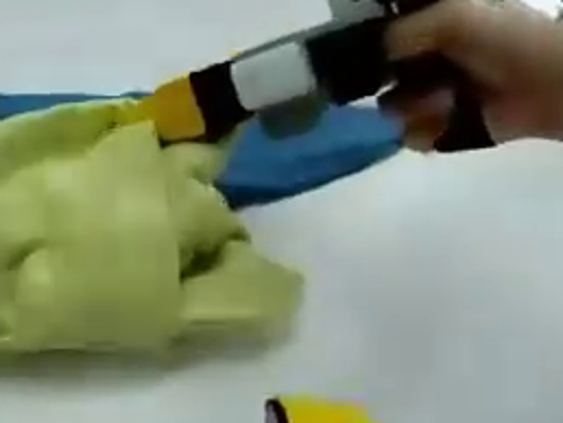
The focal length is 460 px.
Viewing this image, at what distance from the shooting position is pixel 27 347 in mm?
151

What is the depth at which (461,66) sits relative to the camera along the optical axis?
19.0cm

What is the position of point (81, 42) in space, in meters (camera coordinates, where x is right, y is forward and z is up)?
(-0.195, 0.417, 0.175)

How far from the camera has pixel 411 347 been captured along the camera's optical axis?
0.776 ft

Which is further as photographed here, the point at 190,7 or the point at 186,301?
the point at 190,7

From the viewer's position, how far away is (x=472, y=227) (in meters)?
0.35

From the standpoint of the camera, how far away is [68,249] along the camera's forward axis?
15.5cm

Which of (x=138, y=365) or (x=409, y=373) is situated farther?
(x=409, y=373)

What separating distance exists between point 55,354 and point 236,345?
0.260 ft

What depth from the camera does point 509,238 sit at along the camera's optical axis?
36.5 centimetres

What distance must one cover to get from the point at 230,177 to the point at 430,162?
223 millimetres

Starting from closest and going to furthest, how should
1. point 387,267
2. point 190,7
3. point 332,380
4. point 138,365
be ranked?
point 138,365
point 332,380
point 387,267
point 190,7

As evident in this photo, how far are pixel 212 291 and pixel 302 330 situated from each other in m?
0.05

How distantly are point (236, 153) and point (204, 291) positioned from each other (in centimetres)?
14.5

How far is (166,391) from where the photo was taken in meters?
0.17

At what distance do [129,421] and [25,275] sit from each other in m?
0.07

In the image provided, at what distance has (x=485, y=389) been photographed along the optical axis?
0.23 meters

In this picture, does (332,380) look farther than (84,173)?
Yes

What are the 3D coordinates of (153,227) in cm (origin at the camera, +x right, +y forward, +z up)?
(-4.8, 16.9, -0.6)

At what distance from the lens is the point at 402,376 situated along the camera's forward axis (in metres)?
0.22

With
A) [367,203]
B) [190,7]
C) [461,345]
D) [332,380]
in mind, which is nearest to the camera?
[332,380]

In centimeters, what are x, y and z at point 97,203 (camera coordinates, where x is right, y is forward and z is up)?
(-6.9, 16.4, 0.3)

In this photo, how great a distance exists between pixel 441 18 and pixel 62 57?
1.119 feet
